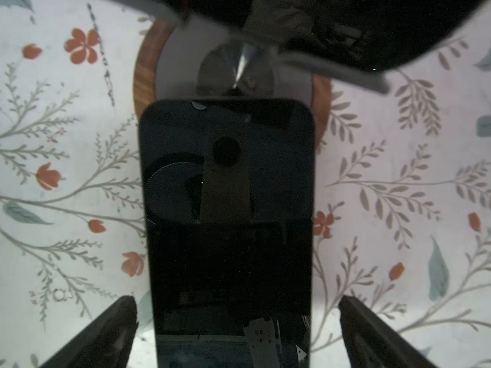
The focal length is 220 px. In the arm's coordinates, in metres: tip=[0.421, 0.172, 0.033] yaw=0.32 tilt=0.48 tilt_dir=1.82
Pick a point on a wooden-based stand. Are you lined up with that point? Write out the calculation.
Wooden-based stand: at (139, 80)
Going straight down, the gripper lands at: (236, 308)
Offset right in the image ≈ -0.043 m
Offset up in the image ≈ 0.095 m
Image right, in the arm's axes = (cos(yaw), sin(yaw)) = (cos(0.32), sin(0.32)) = (0.949, 0.315)
Image up, in the arm's axes = (-sin(yaw), cos(yaw)) = (-0.315, 0.949)
Move = offset right × image right + offset up × image up = -0.043 × (0.949, 0.315) + 0.095 × (-0.315, 0.949) = (-0.071, 0.077) m
Goal = tip + move = (0.421, 0.172) + (-0.071, 0.077) = (0.350, 0.249) m
Distance to move = √((-0.071)² + 0.077²) = 0.105 m
Lined up (within 0.02 m)? 0.105 ≥ 0.02, so no
